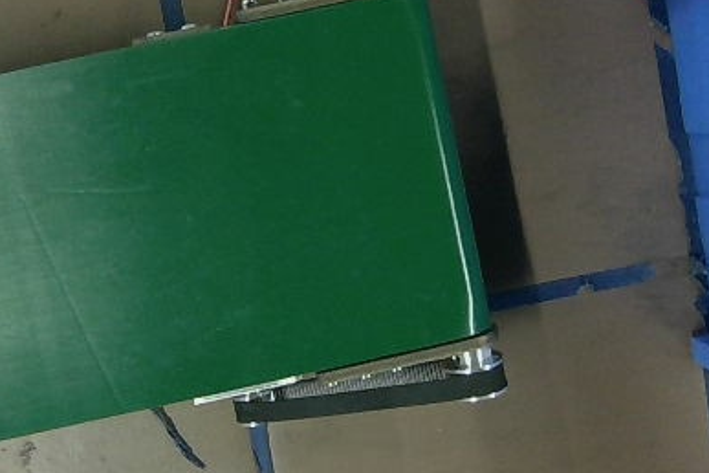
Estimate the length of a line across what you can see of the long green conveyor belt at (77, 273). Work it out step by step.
Real span: about 14.7 cm
Edges: (34, 68), (107, 414)
Apparent span = sqrt((107 - 34)^2 + (414 - 68)^2) = 354 px
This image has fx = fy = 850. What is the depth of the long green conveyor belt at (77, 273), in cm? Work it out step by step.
Distance from the camera = focal length * real span / apparent span = 850 * 14.7 / 354 = 35.3 cm
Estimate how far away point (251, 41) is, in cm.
34.9
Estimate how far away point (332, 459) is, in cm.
44.2
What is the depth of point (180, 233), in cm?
35.6
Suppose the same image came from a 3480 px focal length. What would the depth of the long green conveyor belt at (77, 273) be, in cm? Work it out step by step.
Distance from the camera = focal length * real span / apparent span = 3480 * 14.7 / 354 = 144.5 cm
